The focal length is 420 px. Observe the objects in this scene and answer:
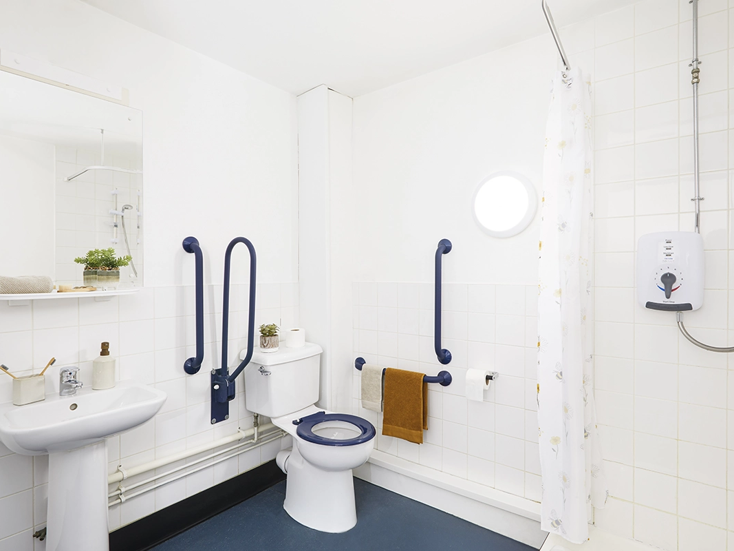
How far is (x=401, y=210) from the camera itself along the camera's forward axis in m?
2.46

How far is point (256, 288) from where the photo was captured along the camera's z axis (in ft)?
7.92

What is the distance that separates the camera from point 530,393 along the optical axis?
1.97 m

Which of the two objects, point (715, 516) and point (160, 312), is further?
point (160, 312)

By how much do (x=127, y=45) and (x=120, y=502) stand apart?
202 centimetres

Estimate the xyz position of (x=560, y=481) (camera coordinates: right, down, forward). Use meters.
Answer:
(0.75, 0.80, 1.63)

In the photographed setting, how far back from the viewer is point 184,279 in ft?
7.00

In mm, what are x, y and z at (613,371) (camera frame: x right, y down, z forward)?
(1048, 408, 1773)

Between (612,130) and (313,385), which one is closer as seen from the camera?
(612,130)

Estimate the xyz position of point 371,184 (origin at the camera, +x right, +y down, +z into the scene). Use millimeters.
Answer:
(32, -564, 2605)

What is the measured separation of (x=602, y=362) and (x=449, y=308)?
76cm

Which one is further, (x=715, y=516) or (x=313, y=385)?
(x=313, y=385)

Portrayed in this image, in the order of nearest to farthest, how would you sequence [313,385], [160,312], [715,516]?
1. [715,516]
2. [160,312]
3. [313,385]

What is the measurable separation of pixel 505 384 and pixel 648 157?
1.17m

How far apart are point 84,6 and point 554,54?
6.72 ft

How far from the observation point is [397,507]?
89.2 inches

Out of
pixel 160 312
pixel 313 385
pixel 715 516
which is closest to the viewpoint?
pixel 715 516

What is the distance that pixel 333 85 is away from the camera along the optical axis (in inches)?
100

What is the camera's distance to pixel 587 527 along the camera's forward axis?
67.1 inches

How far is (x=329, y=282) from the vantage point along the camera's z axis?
8.33 ft

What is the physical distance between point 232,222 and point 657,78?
2.09 m

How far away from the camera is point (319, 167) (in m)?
2.56

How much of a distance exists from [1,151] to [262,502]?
202 cm
